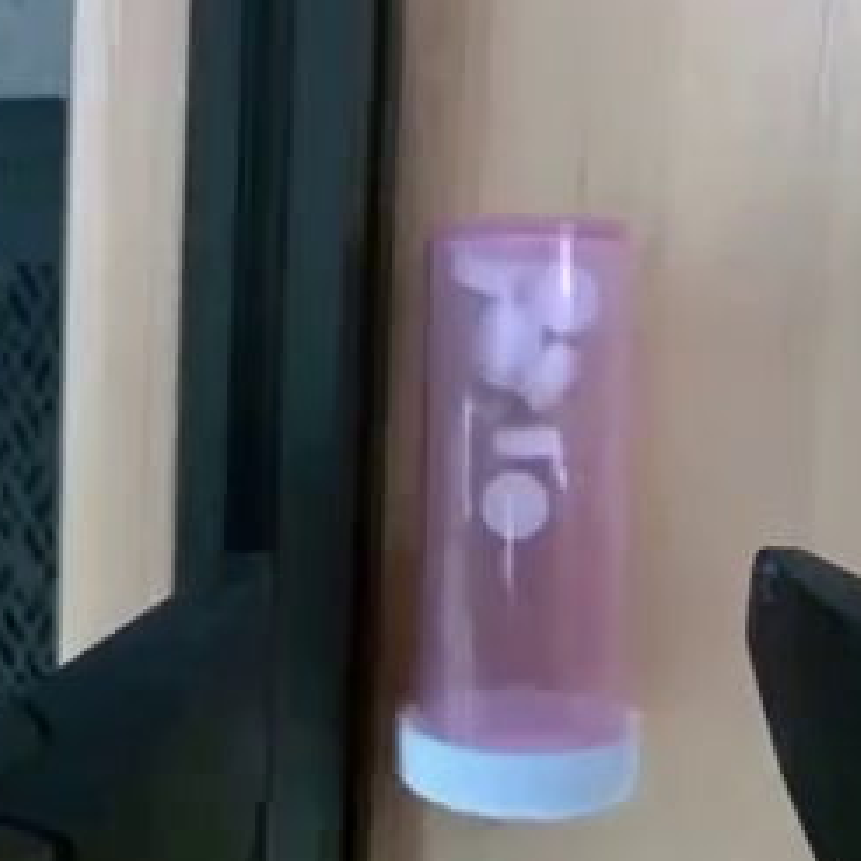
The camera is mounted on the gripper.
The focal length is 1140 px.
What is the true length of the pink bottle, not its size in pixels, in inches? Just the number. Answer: 2.7
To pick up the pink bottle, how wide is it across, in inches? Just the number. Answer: 1.0
